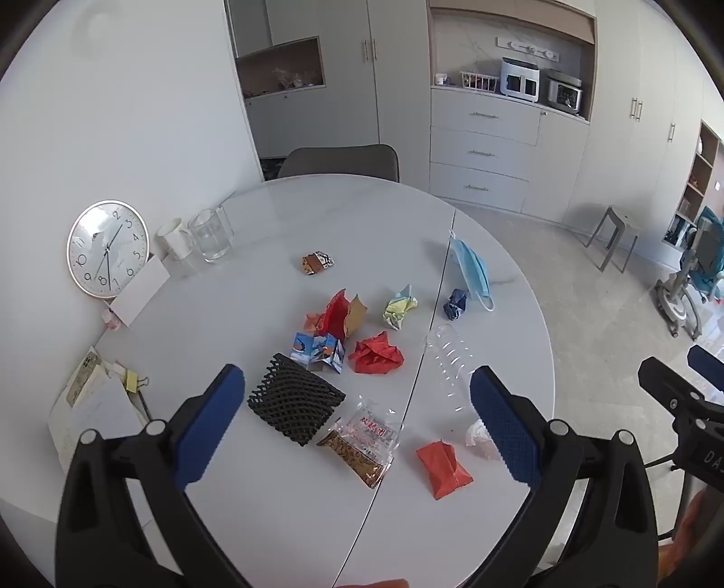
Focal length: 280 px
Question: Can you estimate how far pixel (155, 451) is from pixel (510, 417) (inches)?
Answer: I'd say 4.2 in.

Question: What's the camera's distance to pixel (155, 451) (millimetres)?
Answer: Maybe 52 mm.

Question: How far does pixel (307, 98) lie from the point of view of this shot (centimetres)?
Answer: Its depth is about 181.4 cm.

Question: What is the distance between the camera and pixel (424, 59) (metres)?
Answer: 1.326 m, roughly.

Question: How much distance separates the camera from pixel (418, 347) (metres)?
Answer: About 0.453 m from the camera.

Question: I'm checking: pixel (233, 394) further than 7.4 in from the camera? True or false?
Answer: false

